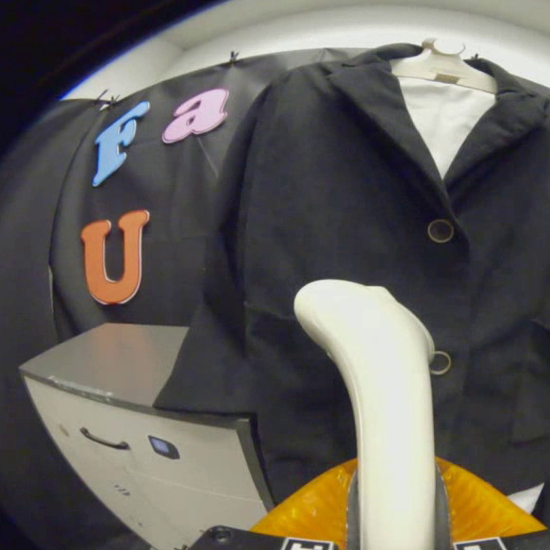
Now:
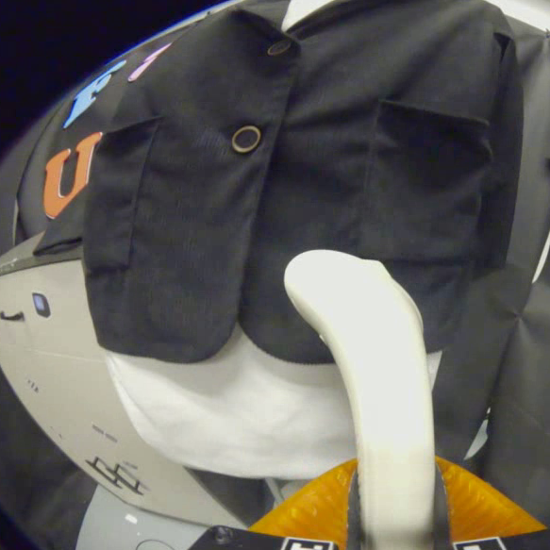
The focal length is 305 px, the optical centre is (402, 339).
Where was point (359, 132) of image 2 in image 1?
[517, 347]
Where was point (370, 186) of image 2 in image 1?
[521, 389]
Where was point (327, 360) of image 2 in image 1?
hidden
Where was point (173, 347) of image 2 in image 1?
hidden
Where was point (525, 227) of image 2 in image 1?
out of view
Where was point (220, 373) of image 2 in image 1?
hidden
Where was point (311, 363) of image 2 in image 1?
hidden
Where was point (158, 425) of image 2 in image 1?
out of view
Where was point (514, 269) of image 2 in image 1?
out of view
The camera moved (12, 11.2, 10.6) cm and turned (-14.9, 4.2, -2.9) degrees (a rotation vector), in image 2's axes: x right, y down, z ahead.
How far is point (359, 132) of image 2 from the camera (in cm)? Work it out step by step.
Same point in image 1: (517, 347)
Lens distortion: too large to triangulate
Depth ≈ 16.6 cm
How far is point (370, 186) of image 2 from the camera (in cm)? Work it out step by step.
Same point in image 1: (521, 389)
Lens distortion: too large to triangulate
Depth ≈ 19.2 cm
